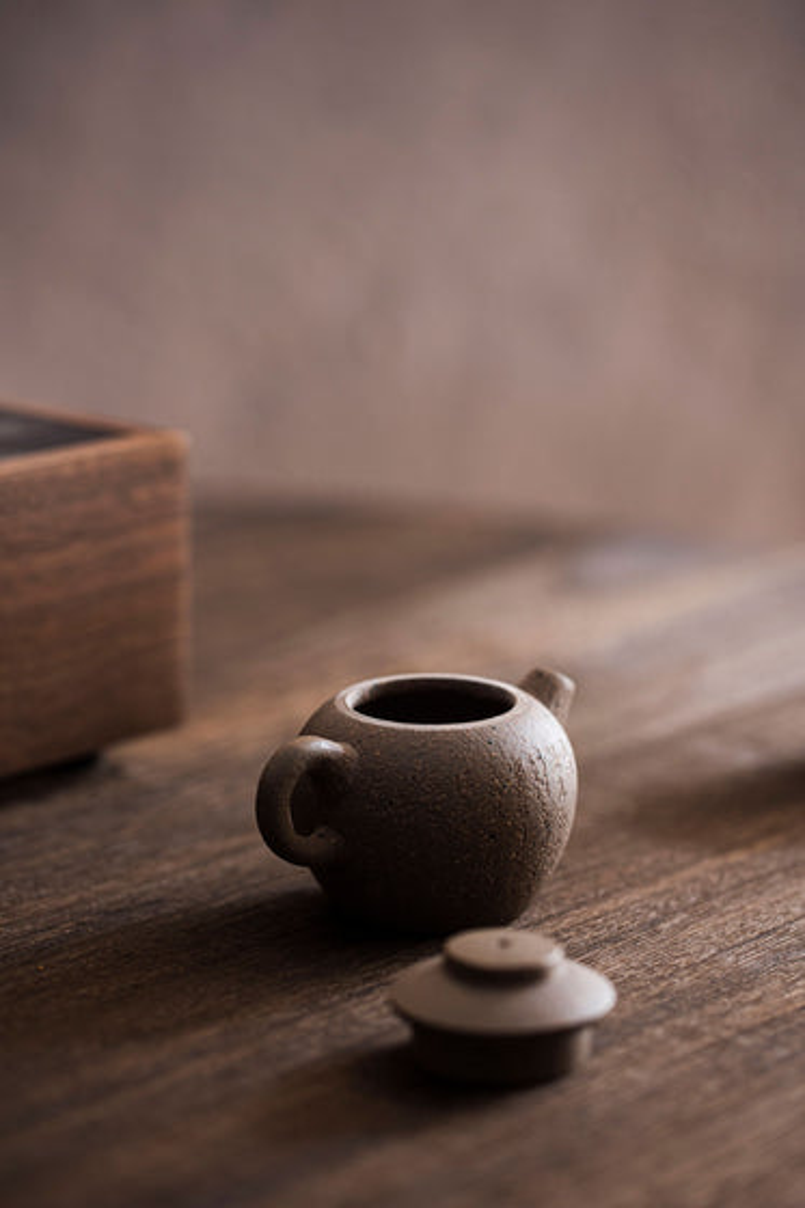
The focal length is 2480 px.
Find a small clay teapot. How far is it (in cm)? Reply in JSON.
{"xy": [428, 799], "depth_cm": 77.8}
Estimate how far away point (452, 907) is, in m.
0.794
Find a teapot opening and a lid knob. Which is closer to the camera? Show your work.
Teapot opening: pixel (434, 702), depth ≈ 84.8 cm
Lid knob: pixel (503, 954), depth ≈ 71.6 cm
Compare the depths: 71.6 < 84.8
Closer: lid knob
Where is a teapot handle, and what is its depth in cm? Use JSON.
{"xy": [283, 792], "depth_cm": 77.7}
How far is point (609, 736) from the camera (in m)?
1.040
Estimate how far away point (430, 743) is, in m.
0.786
